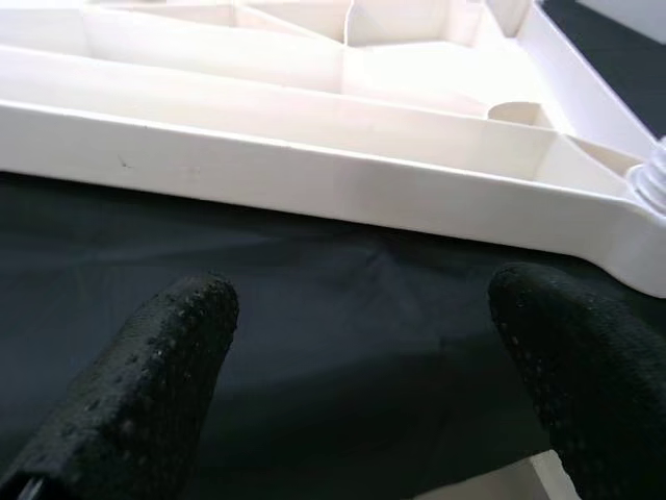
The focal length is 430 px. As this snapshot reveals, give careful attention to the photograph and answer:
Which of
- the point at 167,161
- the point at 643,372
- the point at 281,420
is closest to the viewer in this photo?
the point at 643,372

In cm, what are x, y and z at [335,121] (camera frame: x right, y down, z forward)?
(-0.1, -6.6, 21.5)

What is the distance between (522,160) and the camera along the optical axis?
0.217 m

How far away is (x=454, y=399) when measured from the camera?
0.164 metres

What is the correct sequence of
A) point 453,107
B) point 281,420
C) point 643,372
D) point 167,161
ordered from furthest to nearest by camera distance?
point 453,107
point 167,161
point 281,420
point 643,372

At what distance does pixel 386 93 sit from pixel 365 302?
0.139 meters

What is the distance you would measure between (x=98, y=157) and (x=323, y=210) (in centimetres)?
10.0

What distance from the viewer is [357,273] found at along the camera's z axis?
6.91 inches

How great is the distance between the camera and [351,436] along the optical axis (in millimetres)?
157

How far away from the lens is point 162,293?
83 mm

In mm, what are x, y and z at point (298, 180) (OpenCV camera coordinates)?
(-17, -30, 181)

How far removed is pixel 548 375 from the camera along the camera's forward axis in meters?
0.079

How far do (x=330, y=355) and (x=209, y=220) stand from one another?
8.2cm

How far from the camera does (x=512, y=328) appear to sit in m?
0.092

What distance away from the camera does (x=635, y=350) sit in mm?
63

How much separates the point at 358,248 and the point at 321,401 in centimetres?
6.7

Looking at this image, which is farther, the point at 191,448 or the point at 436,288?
the point at 436,288

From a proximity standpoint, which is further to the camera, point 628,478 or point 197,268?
point 197,268

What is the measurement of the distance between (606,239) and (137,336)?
0.188 meters

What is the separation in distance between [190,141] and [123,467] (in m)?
0.143

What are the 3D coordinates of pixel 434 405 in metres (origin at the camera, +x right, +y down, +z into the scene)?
(0.037, 0.059, 0.163)

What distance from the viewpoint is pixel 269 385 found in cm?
14.3
